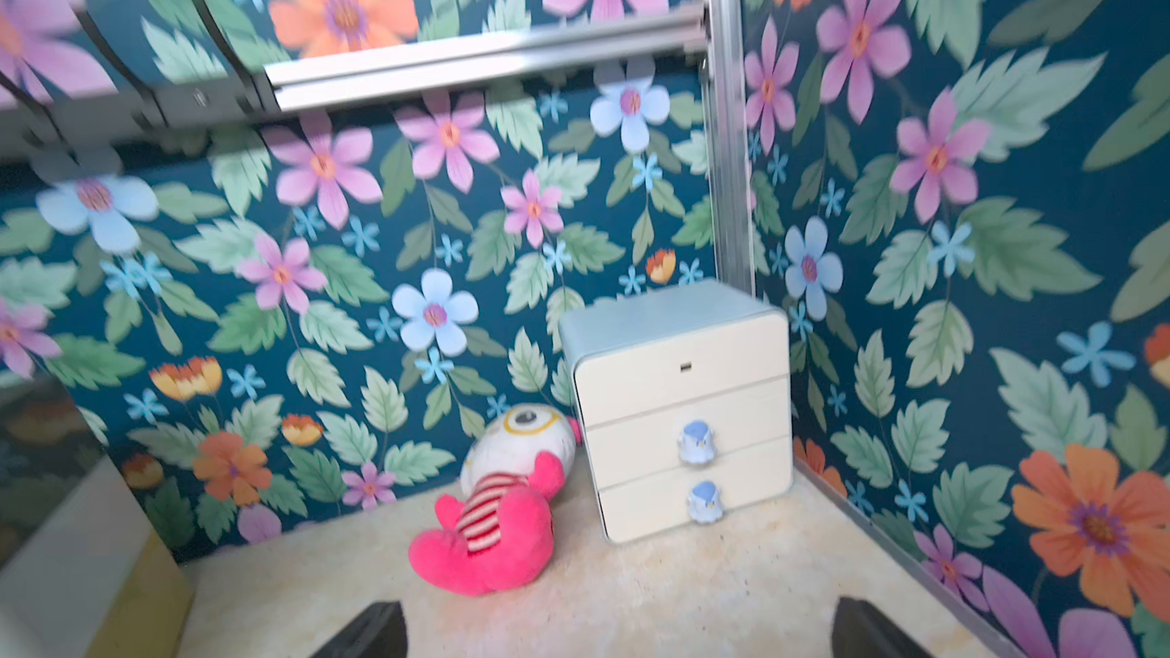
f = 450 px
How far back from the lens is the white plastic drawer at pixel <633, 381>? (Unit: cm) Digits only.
35.3

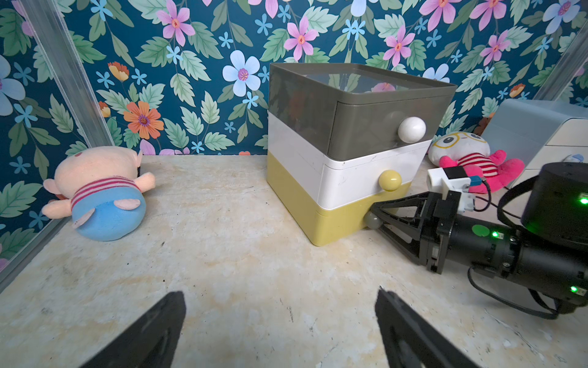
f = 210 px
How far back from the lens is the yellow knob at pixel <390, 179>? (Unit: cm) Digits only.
27.8

